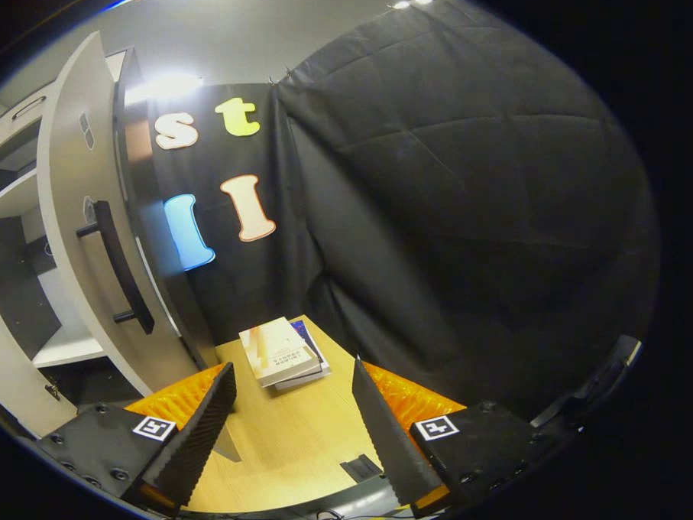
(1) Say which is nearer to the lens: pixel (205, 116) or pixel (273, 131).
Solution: Pixel (205, 116).
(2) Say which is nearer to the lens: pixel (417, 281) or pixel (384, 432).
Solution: Pixel (384, 432).
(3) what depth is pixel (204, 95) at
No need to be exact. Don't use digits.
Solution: Seventy-seven centimetres.
